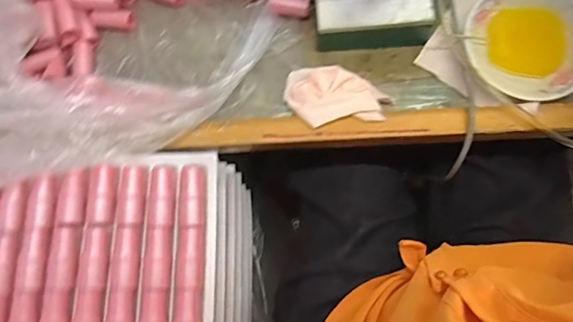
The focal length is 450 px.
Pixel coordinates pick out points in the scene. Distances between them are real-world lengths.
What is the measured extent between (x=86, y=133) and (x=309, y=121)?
0.712 feet

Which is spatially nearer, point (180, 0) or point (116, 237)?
point (116, 237)

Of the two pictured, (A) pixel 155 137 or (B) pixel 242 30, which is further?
(B) pixel 242 30

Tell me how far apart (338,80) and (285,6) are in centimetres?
11.4

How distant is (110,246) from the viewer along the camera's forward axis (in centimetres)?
44.2

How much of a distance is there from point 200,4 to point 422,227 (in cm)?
39.2

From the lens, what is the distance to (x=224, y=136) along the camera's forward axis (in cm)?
47.4

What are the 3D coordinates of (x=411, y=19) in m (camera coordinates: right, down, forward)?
(0.131, -0.149, 0.459)

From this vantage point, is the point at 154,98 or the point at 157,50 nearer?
the point at 154,98

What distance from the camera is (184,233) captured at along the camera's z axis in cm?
44.1

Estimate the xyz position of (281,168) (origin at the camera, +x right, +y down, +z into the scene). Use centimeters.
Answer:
(-0.7, 1.0, 62.8)

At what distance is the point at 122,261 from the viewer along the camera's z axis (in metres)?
0.435

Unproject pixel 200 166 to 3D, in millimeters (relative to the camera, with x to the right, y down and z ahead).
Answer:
(-86, 5, 458)

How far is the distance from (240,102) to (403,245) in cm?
23.8

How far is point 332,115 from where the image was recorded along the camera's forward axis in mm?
472

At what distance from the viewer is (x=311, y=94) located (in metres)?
0.482

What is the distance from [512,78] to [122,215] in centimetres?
42.7

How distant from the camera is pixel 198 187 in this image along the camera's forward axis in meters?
0.450

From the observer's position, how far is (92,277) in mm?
433

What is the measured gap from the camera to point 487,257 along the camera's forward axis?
1.454 feet

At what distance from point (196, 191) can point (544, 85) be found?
0.382 meters
